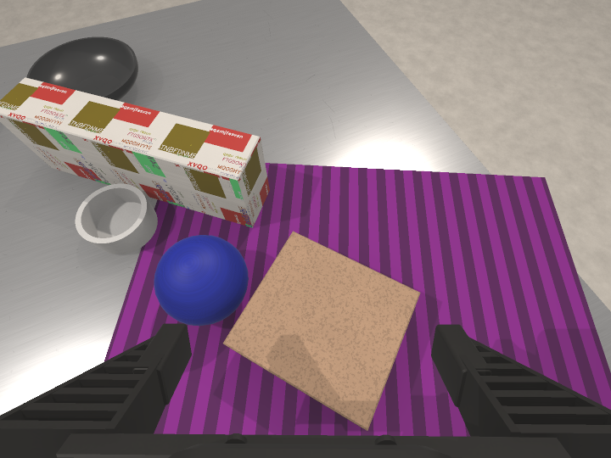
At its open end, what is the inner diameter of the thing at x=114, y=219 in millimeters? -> 42
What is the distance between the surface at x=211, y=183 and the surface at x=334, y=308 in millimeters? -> 112
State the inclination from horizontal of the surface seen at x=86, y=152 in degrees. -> 90
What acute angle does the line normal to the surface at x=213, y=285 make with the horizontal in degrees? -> 52
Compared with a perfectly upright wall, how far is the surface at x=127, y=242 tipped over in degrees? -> 2
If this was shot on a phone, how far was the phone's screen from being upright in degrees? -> 63
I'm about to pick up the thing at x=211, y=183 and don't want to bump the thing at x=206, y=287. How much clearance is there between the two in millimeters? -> 28
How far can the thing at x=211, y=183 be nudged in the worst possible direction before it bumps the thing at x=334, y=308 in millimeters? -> 40
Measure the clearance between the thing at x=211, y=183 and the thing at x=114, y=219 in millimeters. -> 4
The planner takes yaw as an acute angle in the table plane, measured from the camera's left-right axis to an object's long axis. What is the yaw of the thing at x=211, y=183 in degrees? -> 18
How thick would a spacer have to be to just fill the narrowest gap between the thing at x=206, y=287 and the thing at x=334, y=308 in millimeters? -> 8
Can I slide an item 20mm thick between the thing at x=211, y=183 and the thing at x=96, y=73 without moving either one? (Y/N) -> N
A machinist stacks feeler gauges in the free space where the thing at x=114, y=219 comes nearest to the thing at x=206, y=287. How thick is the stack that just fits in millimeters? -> 40
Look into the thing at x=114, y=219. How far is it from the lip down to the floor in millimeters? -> 19
